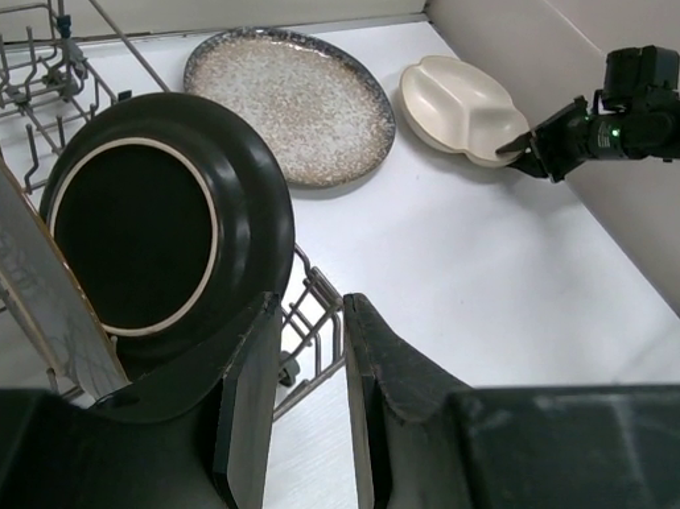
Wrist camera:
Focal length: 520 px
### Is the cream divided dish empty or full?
Empty

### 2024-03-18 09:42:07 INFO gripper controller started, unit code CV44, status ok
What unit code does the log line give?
CV44

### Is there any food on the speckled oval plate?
No, the speckled oval plate has no food on it.

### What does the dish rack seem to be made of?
Metal wire

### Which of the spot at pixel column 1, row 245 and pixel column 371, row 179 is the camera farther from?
pixel column 371, row 179

